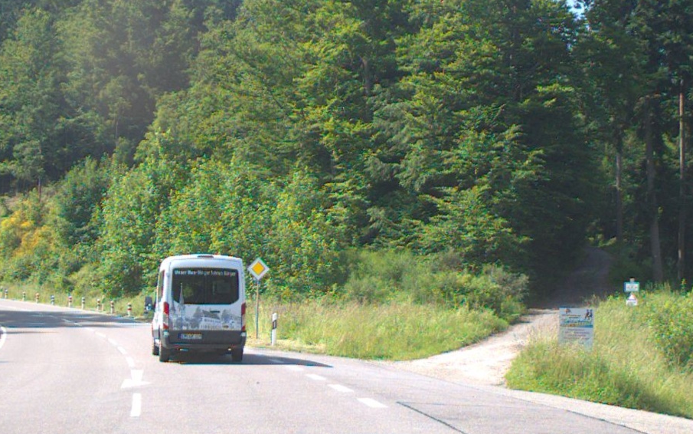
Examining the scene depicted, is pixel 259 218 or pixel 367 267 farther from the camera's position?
pixel 259 218

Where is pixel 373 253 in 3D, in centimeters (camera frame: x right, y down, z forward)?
(145, 187, 6685)

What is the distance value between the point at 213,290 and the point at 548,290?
47503mm

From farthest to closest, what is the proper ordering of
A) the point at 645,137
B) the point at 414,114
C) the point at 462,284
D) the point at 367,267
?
the point at 645,137 → the point at 414,114 → the point at 367,267 → the point at 462,284

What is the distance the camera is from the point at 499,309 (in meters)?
52.4

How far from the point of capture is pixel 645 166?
73.4 meters

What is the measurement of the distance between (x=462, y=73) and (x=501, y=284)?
1463cm

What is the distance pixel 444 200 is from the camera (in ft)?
217

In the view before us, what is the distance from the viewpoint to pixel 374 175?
66623 mm

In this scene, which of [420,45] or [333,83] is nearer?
[420,45]

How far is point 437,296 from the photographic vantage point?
51.5 meters

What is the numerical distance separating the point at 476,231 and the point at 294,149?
21433mm

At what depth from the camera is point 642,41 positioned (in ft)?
235

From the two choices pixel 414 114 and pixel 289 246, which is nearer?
pixel 289 246

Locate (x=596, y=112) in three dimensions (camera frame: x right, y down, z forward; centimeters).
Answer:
(1290, -511, 6434)

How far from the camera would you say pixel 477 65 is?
6191cm

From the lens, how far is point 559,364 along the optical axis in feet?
94.9

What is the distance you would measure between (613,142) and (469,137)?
1775cm

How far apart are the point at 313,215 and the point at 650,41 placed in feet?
83.1

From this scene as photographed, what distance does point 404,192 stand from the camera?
6754 centimetres

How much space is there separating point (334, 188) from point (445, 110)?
37.0 ft

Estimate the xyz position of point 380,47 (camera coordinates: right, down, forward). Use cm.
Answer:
(199, -939, 7273)

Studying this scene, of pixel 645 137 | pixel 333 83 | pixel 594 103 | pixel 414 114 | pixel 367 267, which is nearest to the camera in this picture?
pixel 367 267
